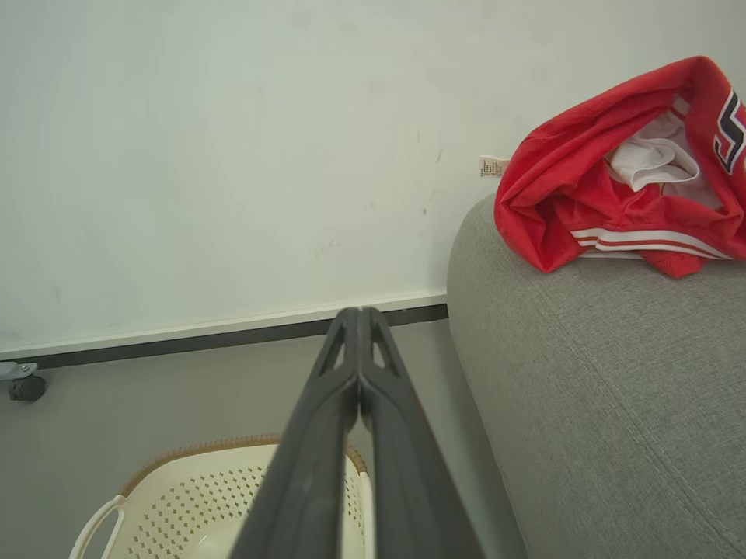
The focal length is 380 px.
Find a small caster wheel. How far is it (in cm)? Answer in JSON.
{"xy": [26, 390], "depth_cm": 76.9}
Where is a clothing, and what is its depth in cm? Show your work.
Location: (633, 183)
Opposite edges: (612, 89), (649, 263)
Span in pixels = √((649 - 612)² + (263 - 89)²) = 178 px
Physical span ≈ 13.7 cm
Distance = focal length · physical span / span in pixels = 380 · 13.7 / 178 = 29.2 cm
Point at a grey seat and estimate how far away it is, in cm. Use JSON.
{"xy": [671, 390], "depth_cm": 23.4}
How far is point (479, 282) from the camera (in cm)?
45.1
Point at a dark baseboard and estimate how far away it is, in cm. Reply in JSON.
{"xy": [402, 317], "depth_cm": 81.2}
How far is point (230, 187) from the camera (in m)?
0.65
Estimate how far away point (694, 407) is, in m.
0.22
